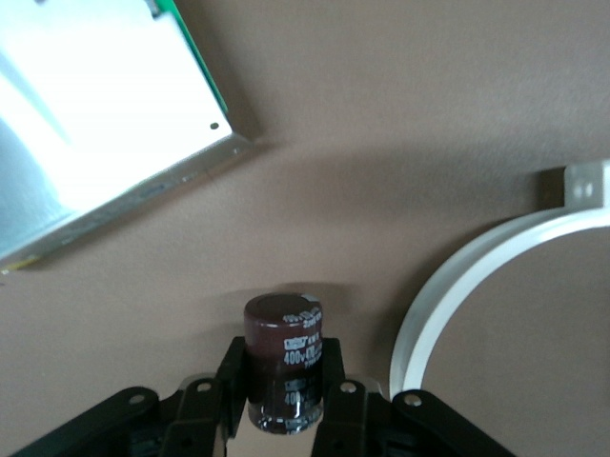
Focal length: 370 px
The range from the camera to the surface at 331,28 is 15.6 centimetres.
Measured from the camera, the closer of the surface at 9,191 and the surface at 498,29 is the surface at 9,191.
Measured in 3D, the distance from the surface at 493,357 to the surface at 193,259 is 14.9 centimetres.
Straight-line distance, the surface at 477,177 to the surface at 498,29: 6.2 centimetres.
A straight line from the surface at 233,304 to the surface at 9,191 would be 9.6 centimetres long.
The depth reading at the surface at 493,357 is 17.4 centimetres.
